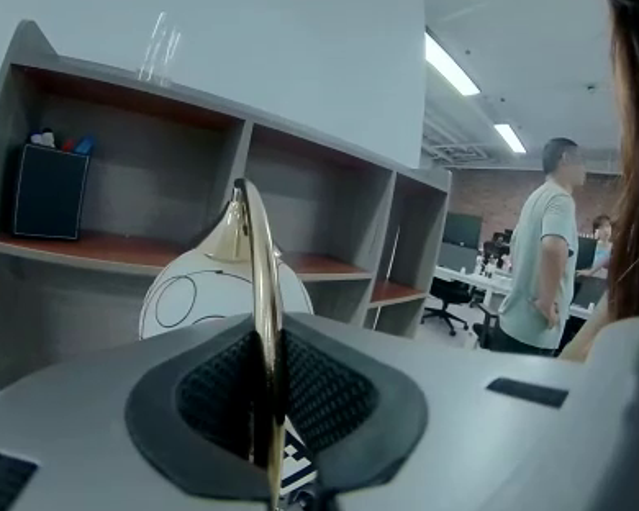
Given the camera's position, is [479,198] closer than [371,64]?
No

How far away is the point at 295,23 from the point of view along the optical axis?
38.2cm

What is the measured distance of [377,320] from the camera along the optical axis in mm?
793

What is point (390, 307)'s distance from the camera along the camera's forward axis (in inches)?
29.92

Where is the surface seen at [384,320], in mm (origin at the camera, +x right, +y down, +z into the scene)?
(196, 197, 775)

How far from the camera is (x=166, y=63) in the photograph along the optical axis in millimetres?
275

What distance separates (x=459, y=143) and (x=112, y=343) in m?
5.377

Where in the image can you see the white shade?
[182, 302]

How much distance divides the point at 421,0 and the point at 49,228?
1.253 m

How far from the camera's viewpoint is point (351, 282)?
0.537 metres

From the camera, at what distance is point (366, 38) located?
19.78 inches

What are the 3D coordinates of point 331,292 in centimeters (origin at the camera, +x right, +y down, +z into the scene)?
(2.8, 8.3, 57.8)

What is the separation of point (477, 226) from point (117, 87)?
2987 millimetres

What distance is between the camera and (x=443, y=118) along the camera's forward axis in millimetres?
3374

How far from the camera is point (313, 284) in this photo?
58.2cm

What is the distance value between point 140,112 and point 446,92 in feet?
11.616

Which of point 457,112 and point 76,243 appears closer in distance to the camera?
point 76,243

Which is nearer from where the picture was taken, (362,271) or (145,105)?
(145,105)
